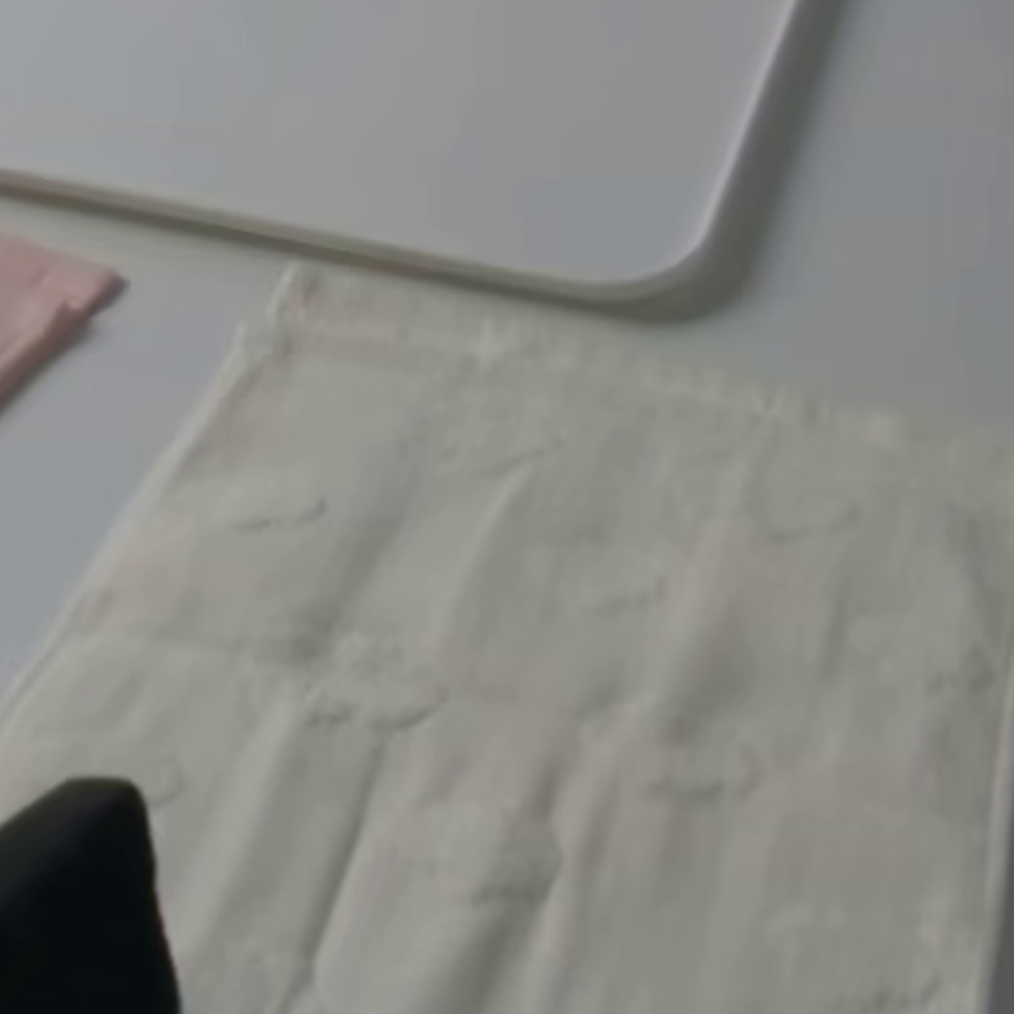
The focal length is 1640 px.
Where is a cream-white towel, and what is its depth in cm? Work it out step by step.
Pixel: (557, 685)
Edges: (63, 627), (1008, 791)
Size in the image = √((1008 - 63)² + (791 - 627)²) = 959 px
True size ≈ 24.4 cm
Distance = focal length · true size / size in the image = 1640 · 24.4 / 959 = 41.7 cm
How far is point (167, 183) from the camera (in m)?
0.542
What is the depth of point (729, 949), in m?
0.374
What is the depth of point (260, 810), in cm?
39.1
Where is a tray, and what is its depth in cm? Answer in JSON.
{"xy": [344, 23], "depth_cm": 60.5}
